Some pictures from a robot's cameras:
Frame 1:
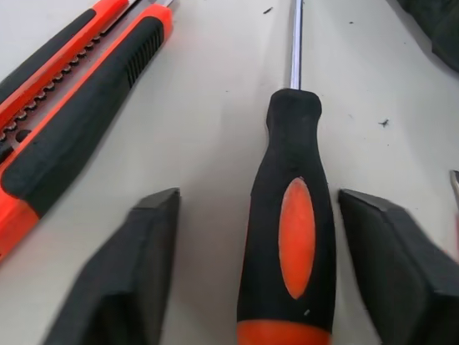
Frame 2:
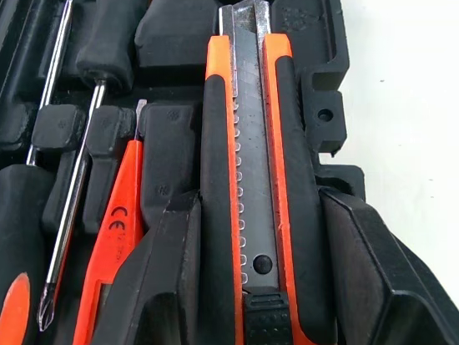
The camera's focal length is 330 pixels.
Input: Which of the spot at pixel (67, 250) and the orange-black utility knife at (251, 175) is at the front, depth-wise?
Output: The orange-black utility knife at (251, 175).
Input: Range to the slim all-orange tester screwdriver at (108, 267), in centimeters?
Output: 10.4 cm.
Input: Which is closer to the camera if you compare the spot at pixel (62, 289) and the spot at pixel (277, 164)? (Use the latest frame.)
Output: The spot at pixel (277, 164).
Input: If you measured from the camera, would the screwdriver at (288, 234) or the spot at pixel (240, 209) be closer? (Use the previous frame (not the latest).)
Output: The screwdriver at (288, 234).
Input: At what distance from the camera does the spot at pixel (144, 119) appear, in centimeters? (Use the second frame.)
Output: 12.4 cm.
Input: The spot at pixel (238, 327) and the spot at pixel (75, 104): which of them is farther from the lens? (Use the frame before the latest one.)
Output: The spot at pixel (75, 104).
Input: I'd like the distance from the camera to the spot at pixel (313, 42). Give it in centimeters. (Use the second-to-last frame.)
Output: 14.5 cm.
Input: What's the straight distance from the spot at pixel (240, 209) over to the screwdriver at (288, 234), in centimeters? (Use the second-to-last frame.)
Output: 2.5 cm.
